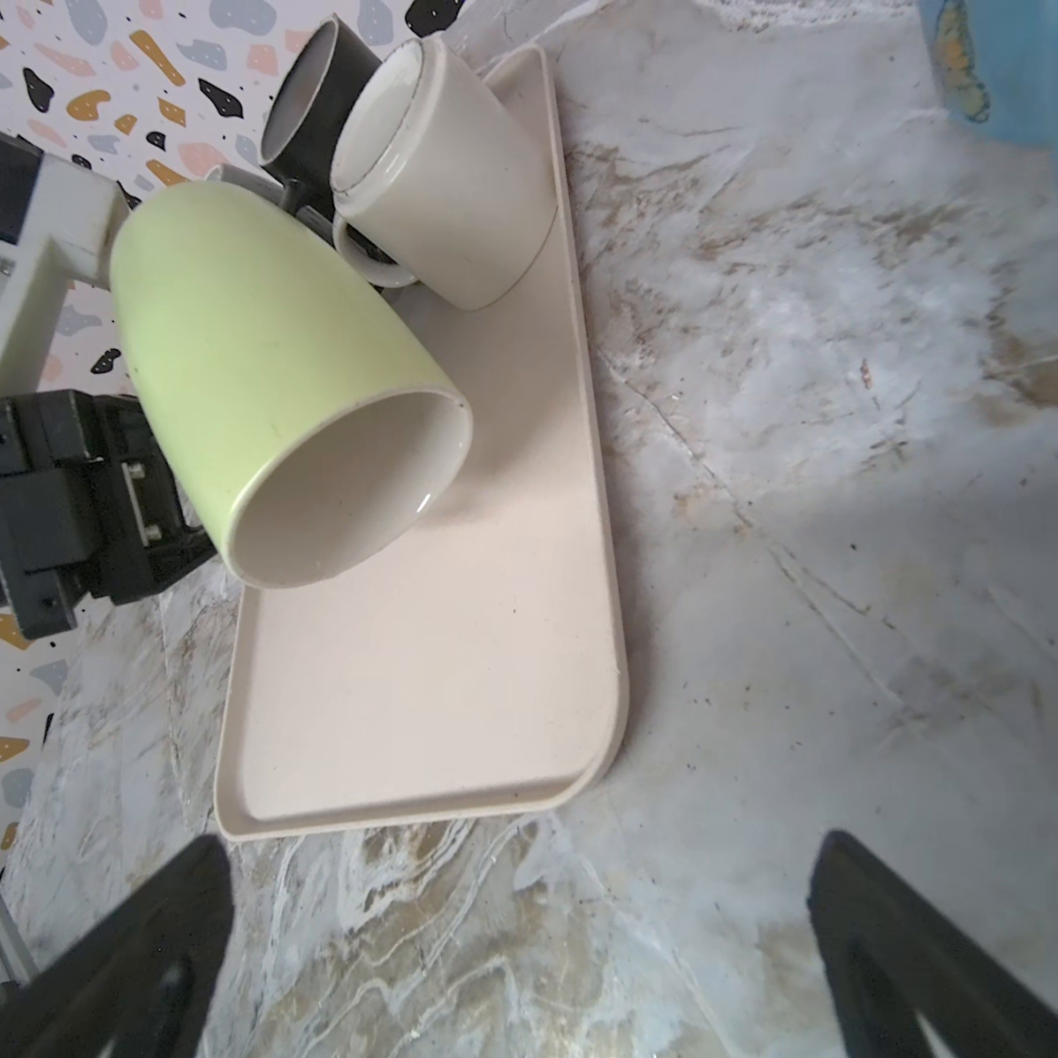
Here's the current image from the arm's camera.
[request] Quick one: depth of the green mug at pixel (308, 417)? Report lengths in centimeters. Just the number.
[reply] 13.7
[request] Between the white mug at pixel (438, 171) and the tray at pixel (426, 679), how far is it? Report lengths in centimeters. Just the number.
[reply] 20.2
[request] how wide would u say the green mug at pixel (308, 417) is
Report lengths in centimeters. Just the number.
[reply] 6.8
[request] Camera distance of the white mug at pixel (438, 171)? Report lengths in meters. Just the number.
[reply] 0.250
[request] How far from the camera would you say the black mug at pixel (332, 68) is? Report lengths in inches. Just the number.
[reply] 11.3
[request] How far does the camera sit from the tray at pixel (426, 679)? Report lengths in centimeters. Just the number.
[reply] 26.1
